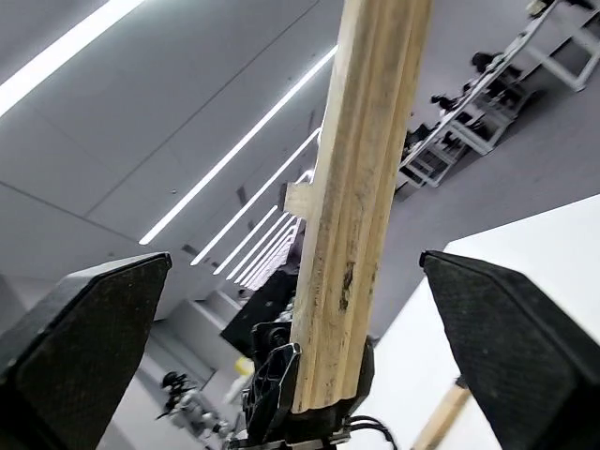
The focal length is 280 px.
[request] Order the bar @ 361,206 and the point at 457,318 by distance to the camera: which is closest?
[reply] That would be the point at 457,318.
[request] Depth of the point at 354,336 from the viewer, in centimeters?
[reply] About 13.9 centimeters.
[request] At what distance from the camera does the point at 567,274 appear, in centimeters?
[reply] Approximately 38.7 centimeters.
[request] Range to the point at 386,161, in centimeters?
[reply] About 12.7 centimeters from the camera.
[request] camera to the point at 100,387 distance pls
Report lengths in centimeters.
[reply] Somewhere near 6.5 centimeters.
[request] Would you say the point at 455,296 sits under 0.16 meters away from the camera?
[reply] Yes.
